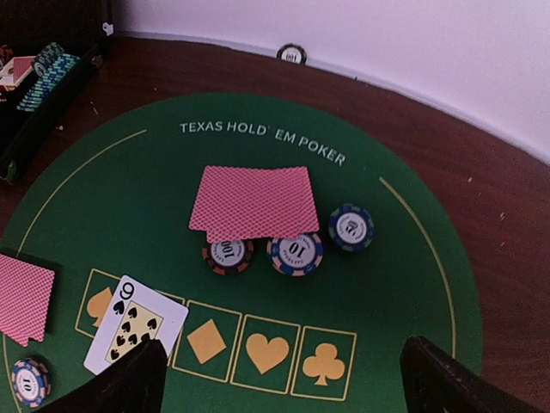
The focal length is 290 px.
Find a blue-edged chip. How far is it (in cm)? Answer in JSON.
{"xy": [350, 223], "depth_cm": 23.6}
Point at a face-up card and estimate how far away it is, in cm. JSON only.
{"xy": [140, 314], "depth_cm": 19.9}
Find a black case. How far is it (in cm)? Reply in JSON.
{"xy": [79, 25], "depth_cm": 28.1}
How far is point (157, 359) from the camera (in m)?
0.090
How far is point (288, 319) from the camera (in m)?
0.210
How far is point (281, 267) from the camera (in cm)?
21.3
